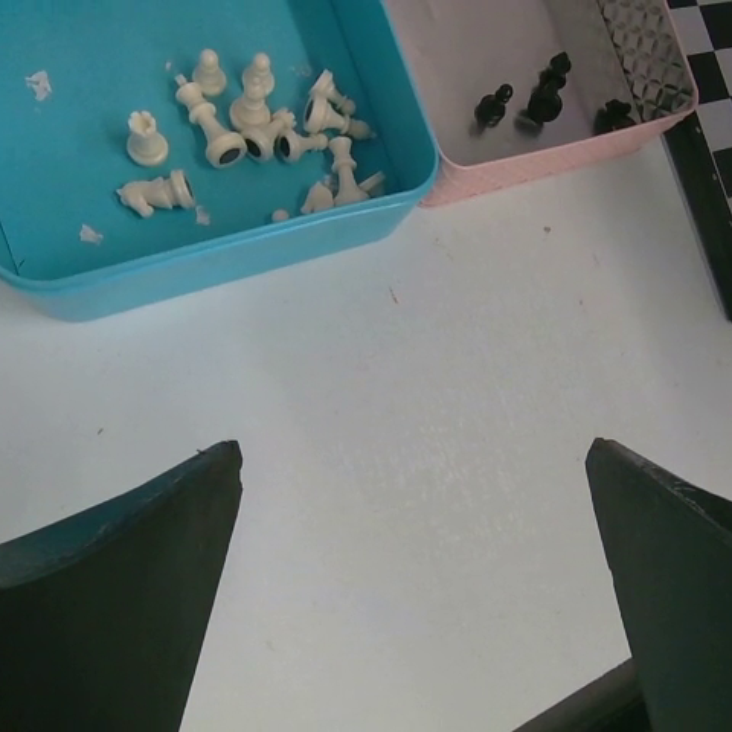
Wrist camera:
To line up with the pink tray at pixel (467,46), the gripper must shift right.
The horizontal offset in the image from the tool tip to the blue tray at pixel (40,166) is 167 millimeters to the left.
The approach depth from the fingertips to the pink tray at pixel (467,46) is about 281 millimeters.
